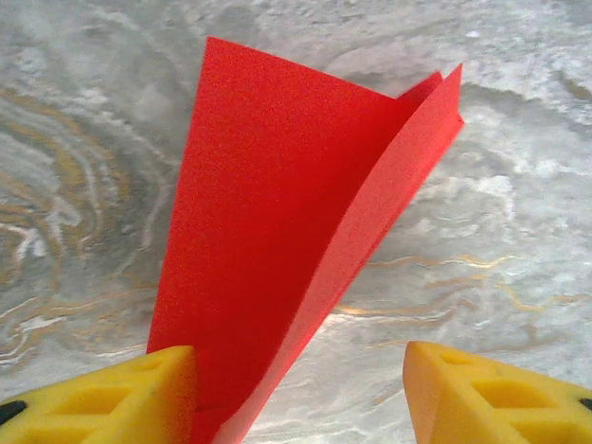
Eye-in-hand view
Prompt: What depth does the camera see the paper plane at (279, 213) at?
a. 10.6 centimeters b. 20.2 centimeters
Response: a

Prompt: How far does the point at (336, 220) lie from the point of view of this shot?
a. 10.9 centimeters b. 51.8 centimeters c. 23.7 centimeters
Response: a

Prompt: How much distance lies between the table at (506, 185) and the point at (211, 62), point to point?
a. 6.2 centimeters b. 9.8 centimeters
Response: b

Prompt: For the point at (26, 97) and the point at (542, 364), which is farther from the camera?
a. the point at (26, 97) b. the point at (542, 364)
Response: b

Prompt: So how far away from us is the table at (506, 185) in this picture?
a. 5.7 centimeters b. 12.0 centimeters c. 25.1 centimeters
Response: b

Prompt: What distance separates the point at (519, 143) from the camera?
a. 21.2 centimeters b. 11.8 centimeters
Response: b

